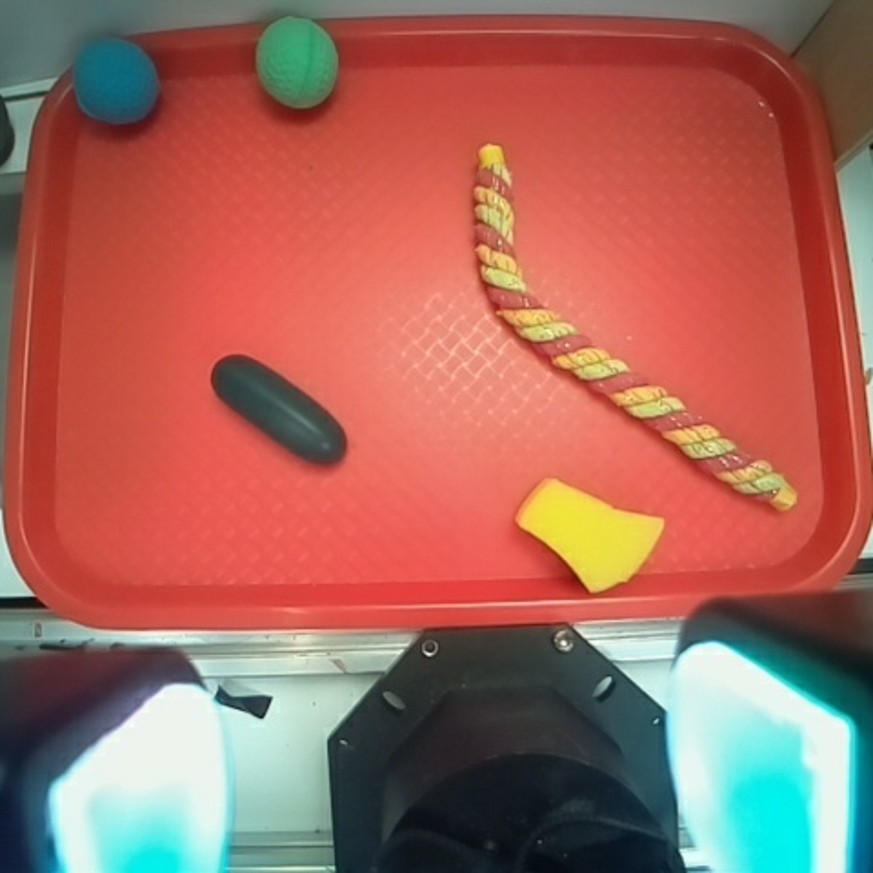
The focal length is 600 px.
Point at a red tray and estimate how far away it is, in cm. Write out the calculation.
Position in the image: (428, 592)
Endpoints: (12, 335), (852, 309)
Apparent size = sqrt((852 - 12)^2 + (335 - 309)^2) = 840 px
Physical size: about 41.4 cm
Distance from the camera = focal length * physical size / apparent size = 600 * 41.4 / 840 = 29.6 cm
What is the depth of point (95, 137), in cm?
30.2
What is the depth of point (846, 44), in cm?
27.6
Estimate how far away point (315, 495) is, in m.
0.29
